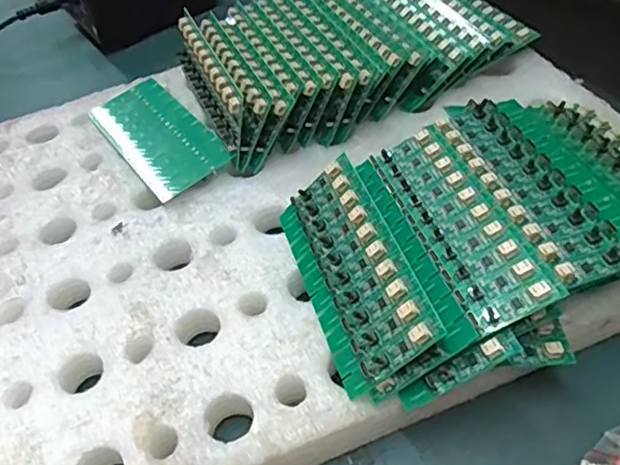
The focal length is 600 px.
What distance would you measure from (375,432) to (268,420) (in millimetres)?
58

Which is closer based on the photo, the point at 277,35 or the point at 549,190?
the point at 549,190

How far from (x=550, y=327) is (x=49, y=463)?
26.6 cm

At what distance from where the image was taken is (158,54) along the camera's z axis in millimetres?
661

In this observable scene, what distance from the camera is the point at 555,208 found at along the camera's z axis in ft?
1.063

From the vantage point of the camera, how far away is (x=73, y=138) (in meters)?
0.480

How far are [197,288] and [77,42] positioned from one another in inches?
16.68

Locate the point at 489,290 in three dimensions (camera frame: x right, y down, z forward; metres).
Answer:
(0.088, 0.029, 0.301)

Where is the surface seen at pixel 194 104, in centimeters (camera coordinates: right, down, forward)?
(-9.8, -10.9, 50.3)

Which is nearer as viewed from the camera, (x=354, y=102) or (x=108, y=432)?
(x=108, y=432)

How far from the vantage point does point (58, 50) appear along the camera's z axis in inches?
25.91

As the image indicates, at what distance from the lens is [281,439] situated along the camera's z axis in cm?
29.5

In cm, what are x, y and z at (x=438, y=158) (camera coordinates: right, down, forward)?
(7.6, -4.4, 35.9)

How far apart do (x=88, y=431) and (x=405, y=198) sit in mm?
217

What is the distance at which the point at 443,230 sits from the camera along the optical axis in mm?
331

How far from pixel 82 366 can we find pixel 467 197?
237mm

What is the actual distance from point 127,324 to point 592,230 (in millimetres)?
260

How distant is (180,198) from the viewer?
1.364 feet

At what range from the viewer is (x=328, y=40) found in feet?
1.450

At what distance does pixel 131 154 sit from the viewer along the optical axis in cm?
45.0

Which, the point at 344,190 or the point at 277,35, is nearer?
the point at 344,190

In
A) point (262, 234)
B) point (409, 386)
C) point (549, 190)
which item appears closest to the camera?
point (409, 386)

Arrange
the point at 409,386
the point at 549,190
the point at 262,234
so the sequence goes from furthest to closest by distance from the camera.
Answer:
the point at 262,234, the point at 549,190, the point at 409,386
